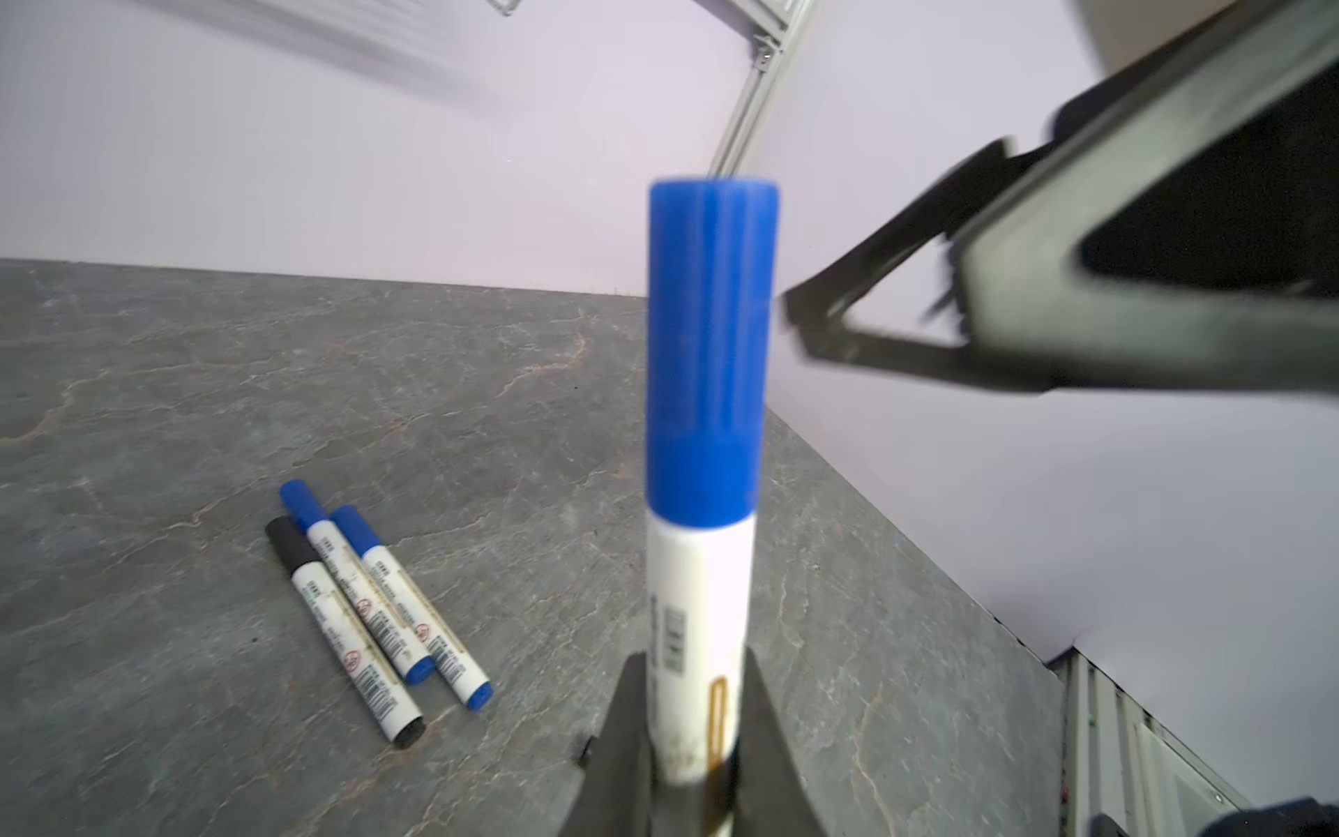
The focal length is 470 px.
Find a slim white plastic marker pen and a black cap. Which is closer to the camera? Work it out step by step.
Slim white plastic marker pen: at (713, 219), depth: about 4.3 cm
Black cap: at (295, 550), depth: about 25.0 cm
Depths: 4.3 < 25.0
Answer: slim white plastic marker pen
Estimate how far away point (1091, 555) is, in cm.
52.4
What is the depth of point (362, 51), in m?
0.40
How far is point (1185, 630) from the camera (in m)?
0.49
